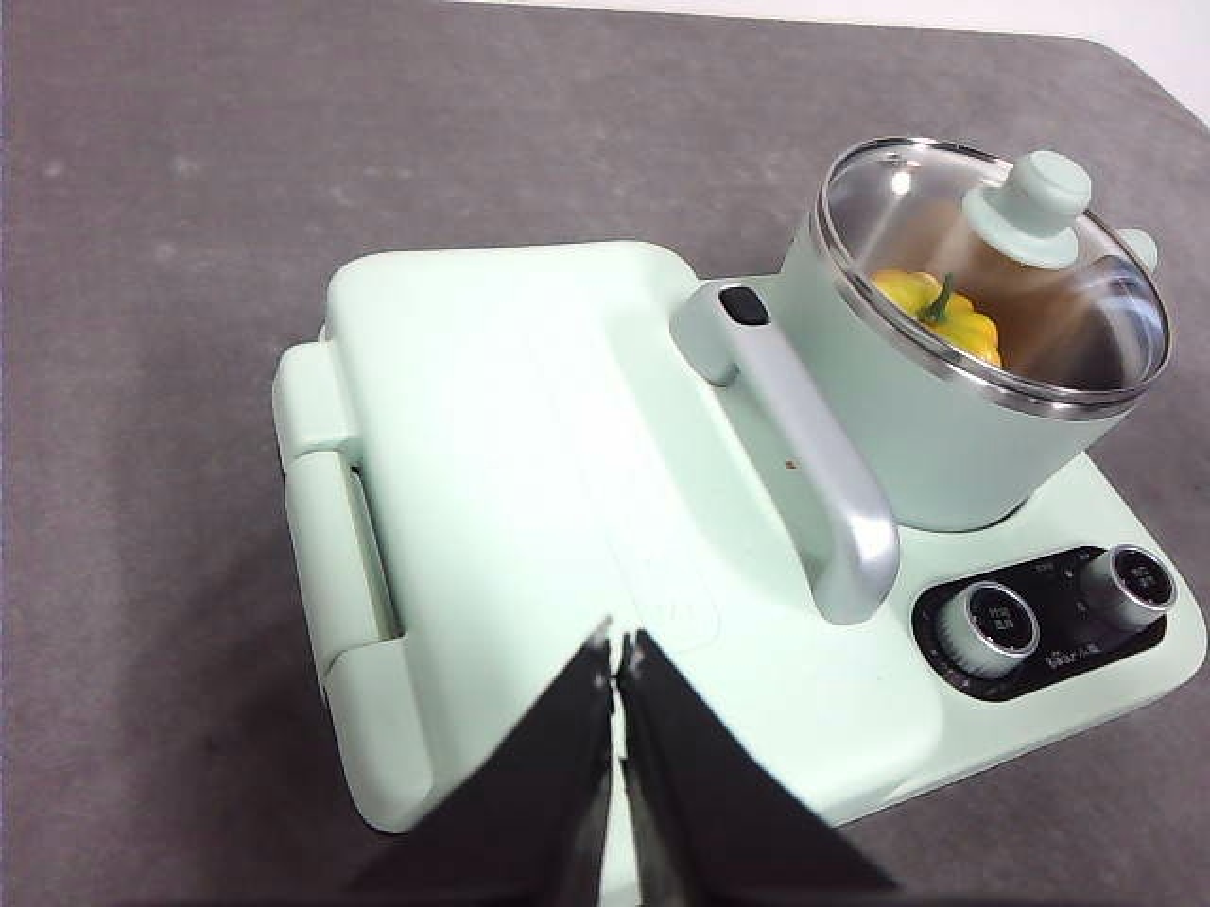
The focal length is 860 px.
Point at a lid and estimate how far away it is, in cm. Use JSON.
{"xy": [917, 216], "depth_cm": 39.1}
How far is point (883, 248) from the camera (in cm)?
39.4
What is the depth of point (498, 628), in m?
0.265
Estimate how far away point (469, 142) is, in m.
0.562
